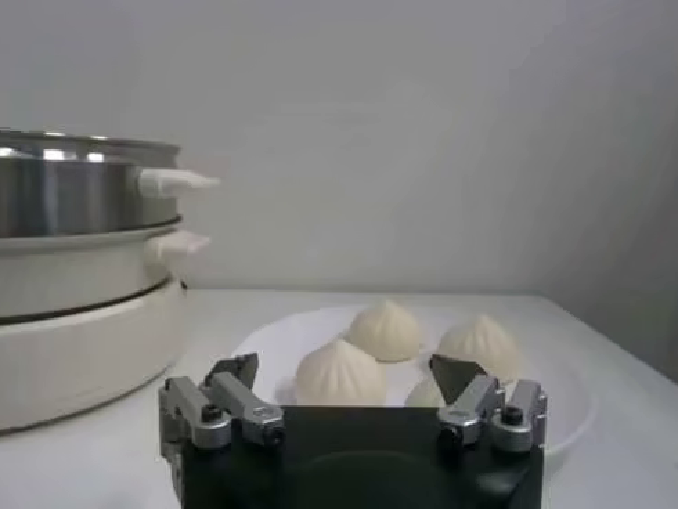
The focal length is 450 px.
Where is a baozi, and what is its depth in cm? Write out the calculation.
Location: (408, 353)
Edges: (358, 314), (419, 352)
Span in pixels = sqrt((419 - 358)^2 + (352 - 314)^2) = 72 px
Actual span ≈ 7.3 cm
Distance from the camera = focal length * actual span / span in pixels = 450 * 7.3 / 72 = 45.6 cm
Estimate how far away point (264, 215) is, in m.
0.70
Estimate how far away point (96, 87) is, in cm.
66.0
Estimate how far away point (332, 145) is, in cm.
67.1
